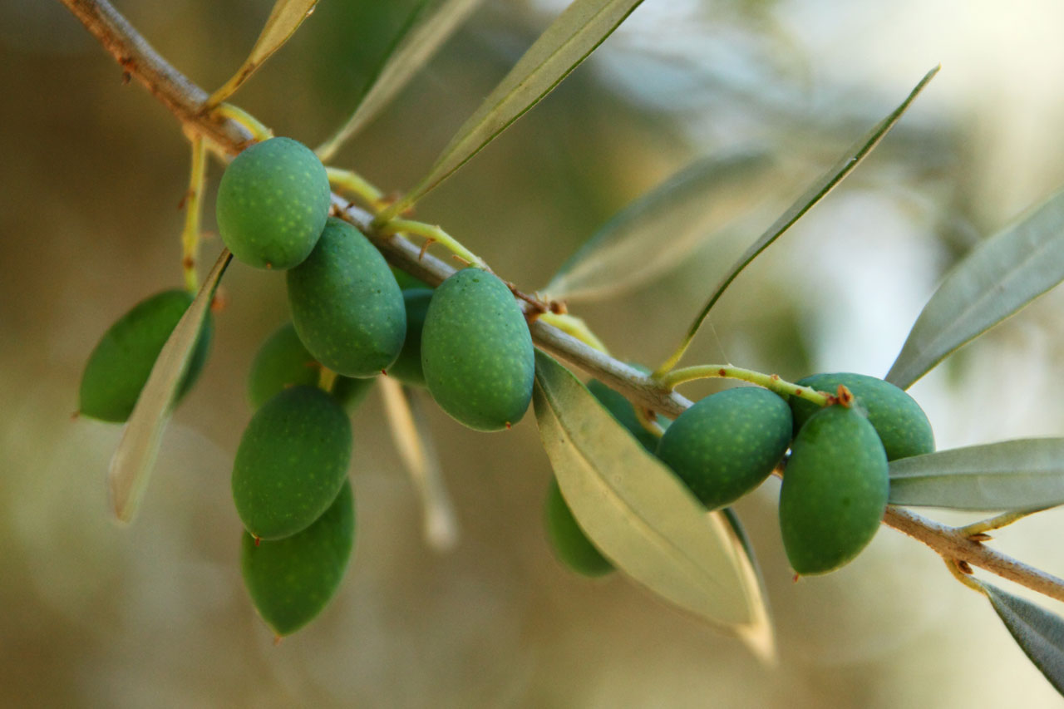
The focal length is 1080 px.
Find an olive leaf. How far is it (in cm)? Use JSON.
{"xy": [646, 513], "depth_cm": 12.4}
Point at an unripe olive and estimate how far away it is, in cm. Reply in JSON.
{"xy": [831, 491], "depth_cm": 12.6}
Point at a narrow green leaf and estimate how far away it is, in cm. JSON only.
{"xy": [801, 208], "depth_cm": 13.9}
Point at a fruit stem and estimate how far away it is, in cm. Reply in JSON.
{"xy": [746, 377], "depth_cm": 14.1}
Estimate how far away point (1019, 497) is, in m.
0.129
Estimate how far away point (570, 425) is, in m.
0.135
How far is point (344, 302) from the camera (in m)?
0.136
